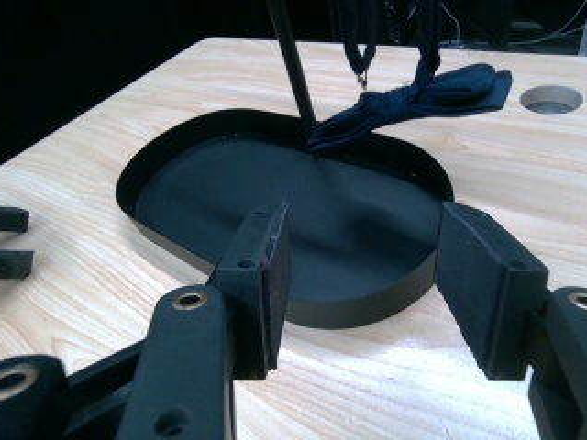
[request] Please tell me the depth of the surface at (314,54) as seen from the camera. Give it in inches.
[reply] Approximately 20.6 in.
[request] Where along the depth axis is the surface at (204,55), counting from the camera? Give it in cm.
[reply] Maybe 62.1 cm.
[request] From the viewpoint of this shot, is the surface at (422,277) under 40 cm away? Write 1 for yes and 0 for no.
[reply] 1
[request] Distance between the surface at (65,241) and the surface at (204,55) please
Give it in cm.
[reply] Around 37.4 cm.
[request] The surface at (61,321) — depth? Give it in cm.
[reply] About 30.0 cm from the camera.
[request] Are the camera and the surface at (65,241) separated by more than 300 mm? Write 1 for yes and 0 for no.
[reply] 1
